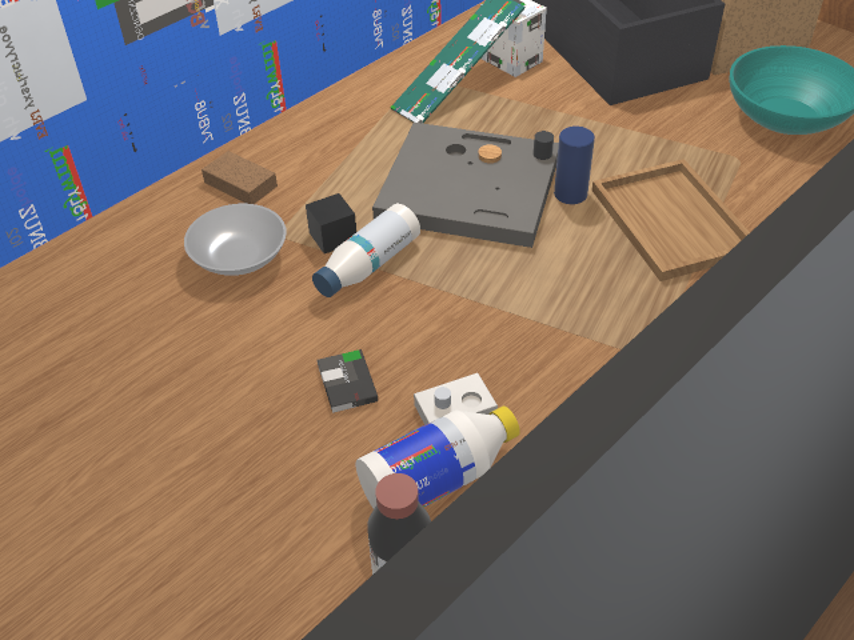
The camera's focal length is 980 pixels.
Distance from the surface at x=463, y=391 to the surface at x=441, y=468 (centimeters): 12.0
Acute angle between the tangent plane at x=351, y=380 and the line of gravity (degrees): 90
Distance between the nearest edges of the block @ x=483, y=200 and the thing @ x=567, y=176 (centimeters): 0.6
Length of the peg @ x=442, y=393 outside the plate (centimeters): 1.4
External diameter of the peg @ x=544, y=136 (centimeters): 2.3
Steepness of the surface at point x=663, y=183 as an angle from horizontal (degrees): 1
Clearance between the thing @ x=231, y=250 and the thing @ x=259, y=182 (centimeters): 3.2
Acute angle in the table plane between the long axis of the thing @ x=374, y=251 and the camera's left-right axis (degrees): 50
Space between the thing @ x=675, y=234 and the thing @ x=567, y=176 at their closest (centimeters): 0.7
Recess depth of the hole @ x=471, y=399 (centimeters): 0.6
